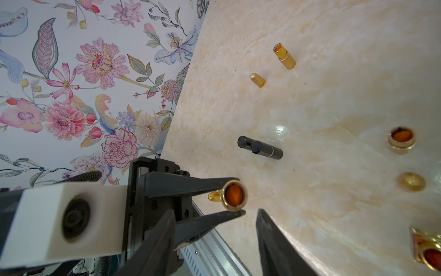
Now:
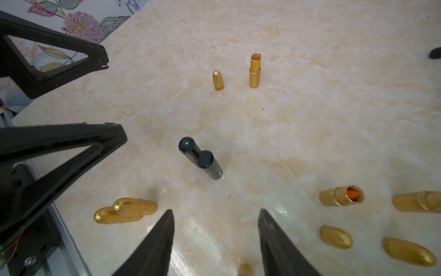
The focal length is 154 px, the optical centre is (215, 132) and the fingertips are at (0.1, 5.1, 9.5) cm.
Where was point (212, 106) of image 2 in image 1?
[261, 102]
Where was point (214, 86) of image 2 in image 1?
[257, 85]
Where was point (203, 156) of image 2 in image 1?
[253, 145]
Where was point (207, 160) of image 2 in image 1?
[255, 147]
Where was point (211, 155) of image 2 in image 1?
[259, 143]
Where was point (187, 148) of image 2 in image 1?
[243, 143]
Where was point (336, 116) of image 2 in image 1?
[396, 50]
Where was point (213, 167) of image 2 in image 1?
[269, 150]
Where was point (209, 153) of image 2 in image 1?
[258, 142]
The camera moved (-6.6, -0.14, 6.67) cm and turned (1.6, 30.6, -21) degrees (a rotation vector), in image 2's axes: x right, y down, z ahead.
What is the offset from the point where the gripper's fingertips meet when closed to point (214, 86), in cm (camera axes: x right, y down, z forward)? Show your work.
In image 1: (257, 85)
Lens distortion: small, but non-square pixels can throw off triangulation
Depth ≈ 29.3 cm
Right of the camera ≈ -0.1 cm
Down from the camera ≈ -8.1 cm
Offset = (right, down, depth) − fingertips = (-0.1, -8.1, 29.3) − (0.1, 5.1, 9.5) = (-0.2, -13.2, 19.8) cm
Between the fingers? no
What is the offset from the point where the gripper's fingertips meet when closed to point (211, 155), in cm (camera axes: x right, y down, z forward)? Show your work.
In image 1: (259, 143)
Lens distortion: small
Without the rotation = (259, 143) rotated by (-1.6, -30.6, 21) degrees = (169, 147)
Parallax in x = 169 − 211 = -42 px
Pixels from centre = 169 − 215 = -46 px
Depth = (focal length × move right − pixels from centre × move ahead) / parallax = (154 × (-6.6) − (-46) × 6.67) / (-42) = (-1016.4 − (-306.82)) / (-42) = -709.58 / (-42) = 16.9 cm
Right of the camera = (x − centre x) × depth / focal length = (211 − 215) × 16.9 / 154 = -0.4 cm
Down from the camera = (y − centre y) × depth / focal length = (155 − 132) × 16.9 / 154 = 2.5 cm
Offset = (right, down, depth) − fingertips = (-0.4, 2.5, 16.9) − (0.1, 5.1, 9.5) = (-0.5, -2.6, 7.4) cm
Between the fingers? no
